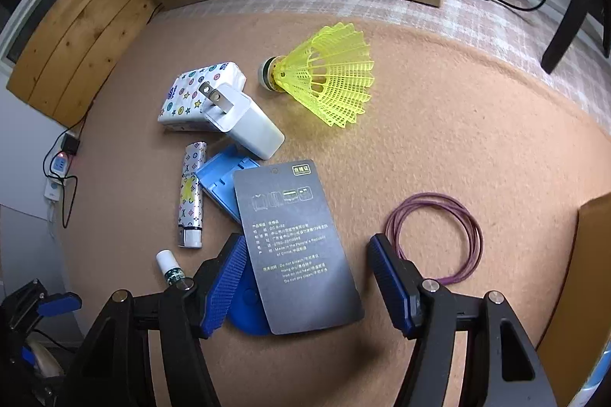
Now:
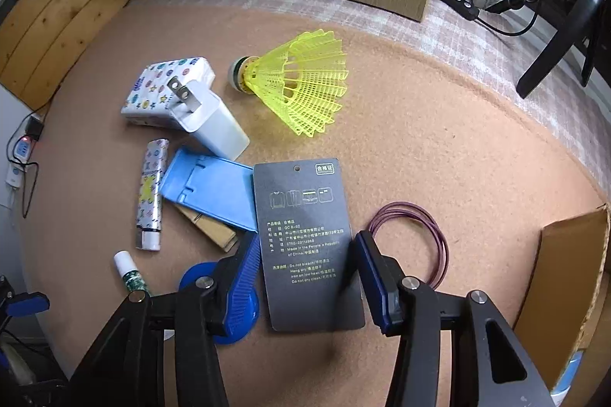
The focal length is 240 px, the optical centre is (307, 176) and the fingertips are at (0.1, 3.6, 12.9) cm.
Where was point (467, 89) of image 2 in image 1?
[492, 69]
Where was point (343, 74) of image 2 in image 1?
[369, 65]
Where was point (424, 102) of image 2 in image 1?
[451, 86]
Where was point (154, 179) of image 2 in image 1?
[194, 179]
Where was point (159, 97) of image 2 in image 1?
[194, 102]
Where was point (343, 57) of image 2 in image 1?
[366, 48]
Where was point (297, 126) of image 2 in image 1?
[329, 118]
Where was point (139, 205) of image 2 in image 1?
[180, 205]
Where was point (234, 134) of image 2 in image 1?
[268, 131]
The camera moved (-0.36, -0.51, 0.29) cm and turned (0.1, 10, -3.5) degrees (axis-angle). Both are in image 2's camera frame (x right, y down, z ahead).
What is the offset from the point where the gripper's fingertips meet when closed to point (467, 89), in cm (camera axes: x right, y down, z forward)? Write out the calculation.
In image 1: (492, 69)
Lens distortion: too large to triangulate
Estimated depth: about 14.2 cm
Right of the camera: about 12.0 cm
Down from the camera: about -6.5 cm
From the fingertips = (right, down, depth) - fingertips = (12.0, -6.5, 14.2) - (0.1, 3.6, 12.9) = (11.9, -10.1, 1.3) cm
Would closing now pinch that exact spot? no
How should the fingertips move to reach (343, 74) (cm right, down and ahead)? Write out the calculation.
In image 1: (369, 65)
Lens distortion: too large to triangulate
Estimated depth: about 14.8 cm
Right of the camera: about 2.4 cm
Down from the camera: about -6.8 cm
From the fingertips = (right, down, depth) - fingertips = (2.4, -6.8, 14.8) - (0.1, 3.6, 12.9) = (2.3, -10.4, 1.9) cm
Would closing now pinch that exact spot? no
